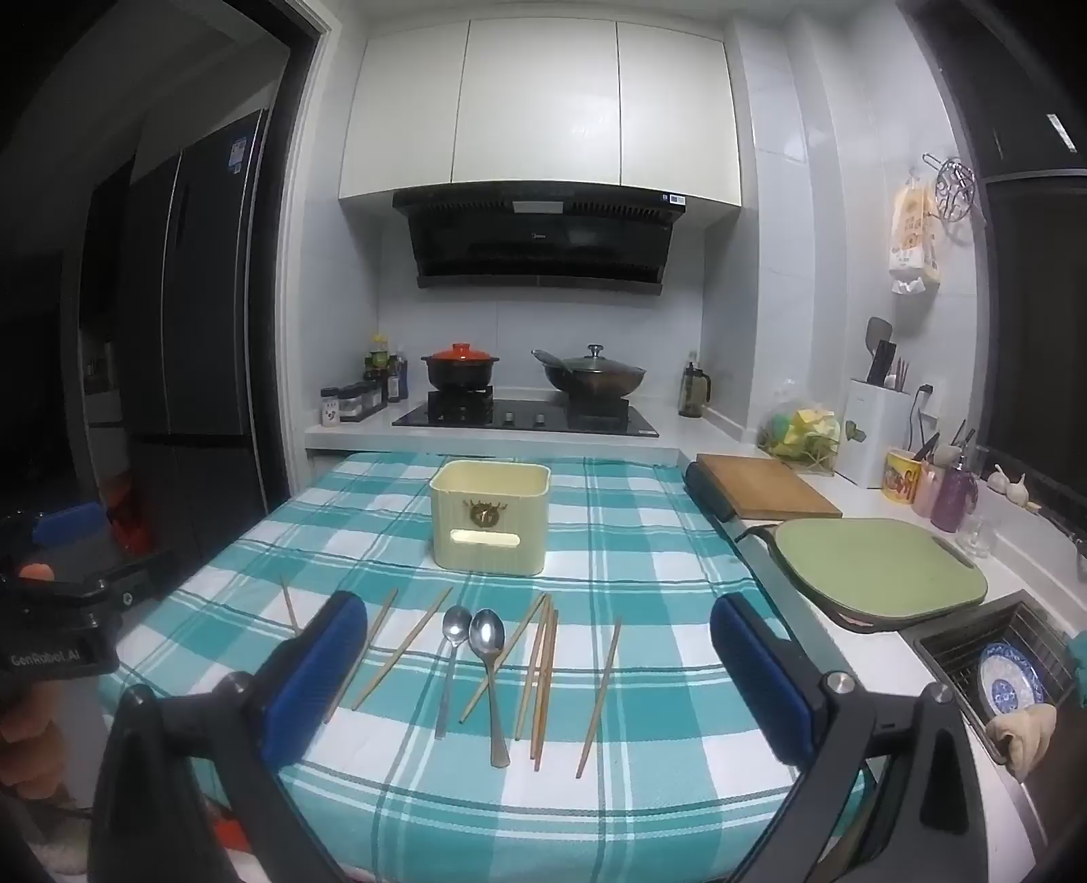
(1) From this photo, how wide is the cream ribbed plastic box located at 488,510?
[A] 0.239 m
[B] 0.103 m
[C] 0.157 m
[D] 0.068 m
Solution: C
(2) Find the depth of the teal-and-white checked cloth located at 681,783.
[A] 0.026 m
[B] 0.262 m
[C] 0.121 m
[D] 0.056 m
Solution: B
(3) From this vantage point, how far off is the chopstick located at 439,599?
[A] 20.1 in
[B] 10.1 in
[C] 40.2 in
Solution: A
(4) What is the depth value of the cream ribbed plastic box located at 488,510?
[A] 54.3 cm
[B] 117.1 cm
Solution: A
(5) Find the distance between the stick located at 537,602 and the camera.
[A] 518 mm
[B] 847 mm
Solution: A
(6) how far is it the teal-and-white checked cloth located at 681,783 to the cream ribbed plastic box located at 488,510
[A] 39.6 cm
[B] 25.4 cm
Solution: A
